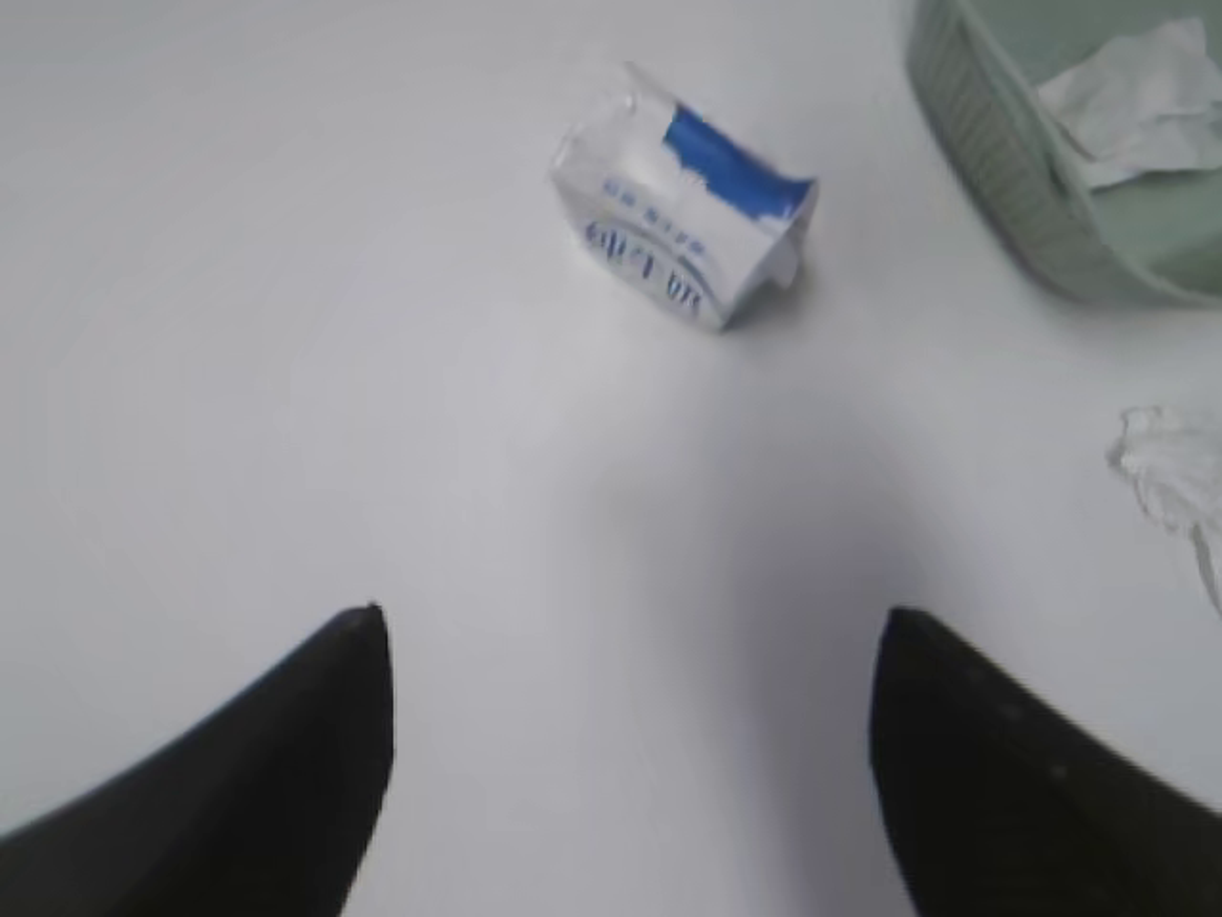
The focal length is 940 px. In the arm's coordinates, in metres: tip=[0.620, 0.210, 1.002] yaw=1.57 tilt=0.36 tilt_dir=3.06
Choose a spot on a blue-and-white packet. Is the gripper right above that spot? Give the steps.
Blue-and-white packet: pixel (682, 197)
Where the gripper would land: (601, 504)
Error right in the picture ≈ 0.019 m
Error up in the picture ≈ 0.090 m
Picture right, in the arm's axes = (cos(yaw), sin(yaw)) = (cos(1.57), sin(1.57)) = (0.001, 1.000)
Picture up, in the arm's axes = (-sin(yaw), cos(yaw)) = (-1.000, 0.001)
Move = error right × picture right + error up × picture up = 0.019 × (0.001, 1.000) + 0.090 × (-1.000, 0.001) = (-0.090, 0.019) m
Goal = tip + move = (0.620, 0.210) + (-0.090, 0.019) = (0.530, 0.229) m
Length of the move = √((-0.090)² + 0.019²) = 0.092 m
Lined up (within 0.02 m)? 0.092 ≥ 0.02, so no
